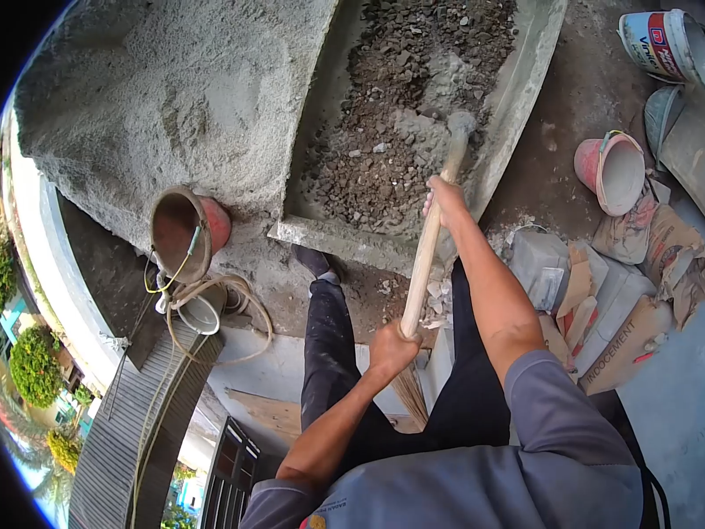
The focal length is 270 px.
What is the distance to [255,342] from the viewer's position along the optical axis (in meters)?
1.41

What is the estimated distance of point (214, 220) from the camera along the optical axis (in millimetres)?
726

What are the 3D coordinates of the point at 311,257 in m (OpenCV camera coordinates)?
(-0.145, -0.025, 0.956)

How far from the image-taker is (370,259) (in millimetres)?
699

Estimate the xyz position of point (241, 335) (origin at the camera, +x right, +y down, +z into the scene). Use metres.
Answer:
(-0.635, 0.390, 1.397)

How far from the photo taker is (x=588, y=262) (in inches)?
25.61

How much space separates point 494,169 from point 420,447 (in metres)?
0.63

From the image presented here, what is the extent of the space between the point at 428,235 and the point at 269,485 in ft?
1.72

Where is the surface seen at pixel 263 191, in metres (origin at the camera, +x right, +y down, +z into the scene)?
(-0.264, -0.213, 0.741)

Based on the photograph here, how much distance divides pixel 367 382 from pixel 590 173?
90.6cm

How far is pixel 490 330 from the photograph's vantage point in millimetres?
356

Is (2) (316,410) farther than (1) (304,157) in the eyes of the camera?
No

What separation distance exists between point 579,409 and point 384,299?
38.72 inches

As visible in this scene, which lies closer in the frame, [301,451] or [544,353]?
[544,353]

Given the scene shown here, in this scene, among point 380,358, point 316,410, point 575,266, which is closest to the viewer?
point 380,358

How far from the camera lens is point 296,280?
1.12 meters

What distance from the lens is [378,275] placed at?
1080mm

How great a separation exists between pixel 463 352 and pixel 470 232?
0.29 m

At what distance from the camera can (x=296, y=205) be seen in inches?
29.29

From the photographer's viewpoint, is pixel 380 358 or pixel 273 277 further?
pixel 273 277

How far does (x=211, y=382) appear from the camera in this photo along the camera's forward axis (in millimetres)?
1832

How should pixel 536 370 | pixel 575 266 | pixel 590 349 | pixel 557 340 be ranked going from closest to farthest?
pixel 536 370 < pixel 575 266 < pixel 557 340 < pixel 590 349

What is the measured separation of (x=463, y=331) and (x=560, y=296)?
0.45 m
